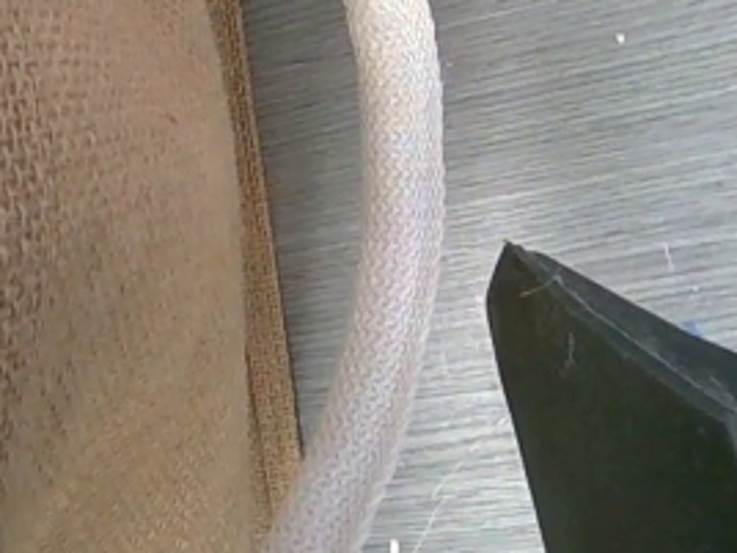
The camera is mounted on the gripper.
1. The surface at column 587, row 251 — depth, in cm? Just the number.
32.6
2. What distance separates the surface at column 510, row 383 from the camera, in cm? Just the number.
15.2
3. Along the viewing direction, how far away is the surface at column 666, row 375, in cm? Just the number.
10.4
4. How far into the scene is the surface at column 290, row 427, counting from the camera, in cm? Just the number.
35.1
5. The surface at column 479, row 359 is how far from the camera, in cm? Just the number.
33.9
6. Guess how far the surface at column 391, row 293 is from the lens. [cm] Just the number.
21.4
